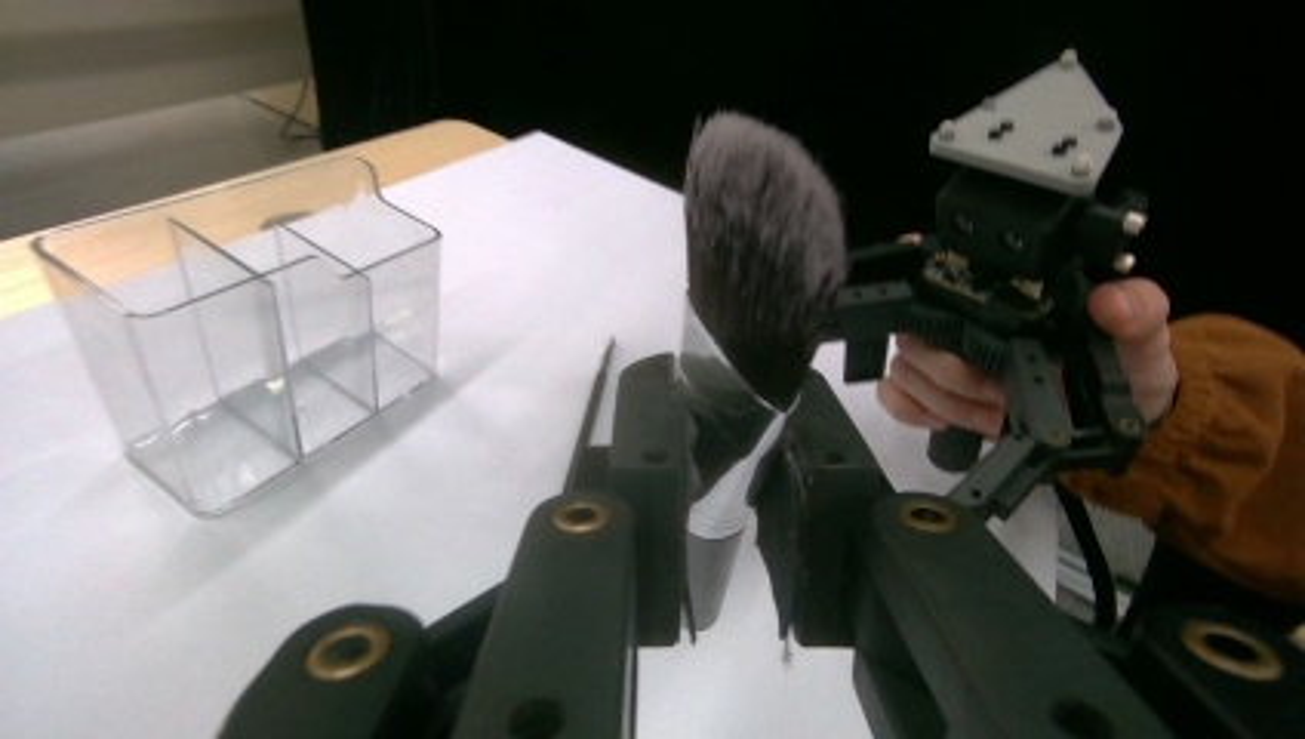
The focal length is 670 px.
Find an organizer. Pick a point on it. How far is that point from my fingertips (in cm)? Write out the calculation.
Where the fingertips would meet: pixel (710, 414), depth ≈ 11.4 cm
Organizer: pixel (247, 290), depth ≈ 22.6 cm
Forward = object depth - fingertip depth = 22.6 - 11.4 = 11.2 cm
Right of the fingertips ≈ -14.7 cm
Down from the fingertips ≈ -3.4 cm
Total distance = √(forward² + right² + down²) = √(11.2² + (-14.7)² + (-3.4)²) = 18.8 cm
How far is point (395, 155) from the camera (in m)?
0.57
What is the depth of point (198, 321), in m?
0.22
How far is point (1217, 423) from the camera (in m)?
0.29
